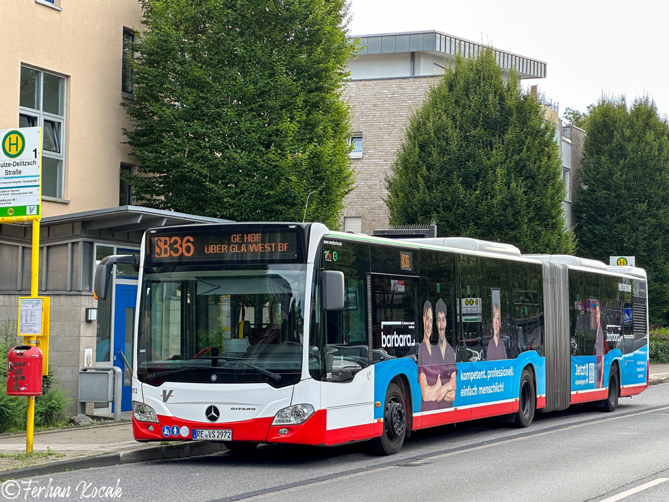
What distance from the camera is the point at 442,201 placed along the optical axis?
30.0 metres

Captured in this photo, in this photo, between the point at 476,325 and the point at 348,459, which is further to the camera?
the point at 476,325

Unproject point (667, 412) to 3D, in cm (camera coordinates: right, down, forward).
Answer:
(685, 332, 1898)

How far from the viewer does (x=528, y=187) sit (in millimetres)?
29922

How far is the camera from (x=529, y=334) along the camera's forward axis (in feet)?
54.2

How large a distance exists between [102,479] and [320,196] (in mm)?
11573

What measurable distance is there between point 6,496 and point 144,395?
255 centimetres

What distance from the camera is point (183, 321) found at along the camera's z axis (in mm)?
10766

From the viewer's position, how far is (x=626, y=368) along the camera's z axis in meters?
20.8

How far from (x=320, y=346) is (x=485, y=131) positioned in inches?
836

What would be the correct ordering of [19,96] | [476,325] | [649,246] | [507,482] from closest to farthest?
[507,482] → [476,325] → [19,96] → [649,246]

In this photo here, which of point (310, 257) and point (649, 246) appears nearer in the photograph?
point (310, 257)

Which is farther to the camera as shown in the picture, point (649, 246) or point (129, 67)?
point (649, 246)

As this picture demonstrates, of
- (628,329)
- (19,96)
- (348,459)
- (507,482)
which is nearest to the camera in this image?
(507,482)

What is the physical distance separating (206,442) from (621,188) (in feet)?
108

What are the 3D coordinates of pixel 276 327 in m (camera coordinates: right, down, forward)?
(-0.65, 0.87, 10.43)

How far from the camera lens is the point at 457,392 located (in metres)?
13.7

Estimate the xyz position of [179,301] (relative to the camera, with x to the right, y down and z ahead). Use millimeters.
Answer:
(-1832, 596, 10898)

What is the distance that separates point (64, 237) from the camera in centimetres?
1578

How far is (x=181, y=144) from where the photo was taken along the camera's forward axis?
19.2 metres

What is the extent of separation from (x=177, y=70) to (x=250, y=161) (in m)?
2.47

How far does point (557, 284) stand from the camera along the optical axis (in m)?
17.9

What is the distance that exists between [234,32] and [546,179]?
14.1 meters
